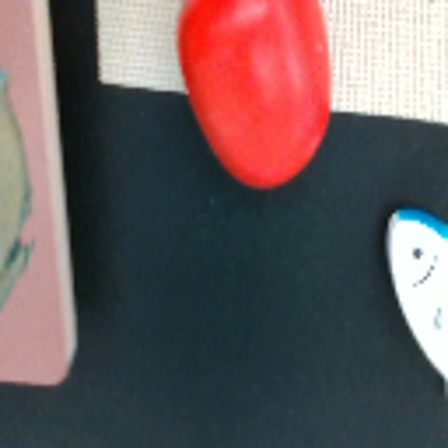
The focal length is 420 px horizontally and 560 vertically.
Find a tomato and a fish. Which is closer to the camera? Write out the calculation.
Tomato: at (257, 75), depth ≈ 14.6 cm
Fish: at (414, 239), depth ≈ 19.1 cm
Compare the depths: 14.6 < 19.1
Closer: tomato
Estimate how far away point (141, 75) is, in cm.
17.3
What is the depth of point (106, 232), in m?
0.19
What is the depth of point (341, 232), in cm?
19.8
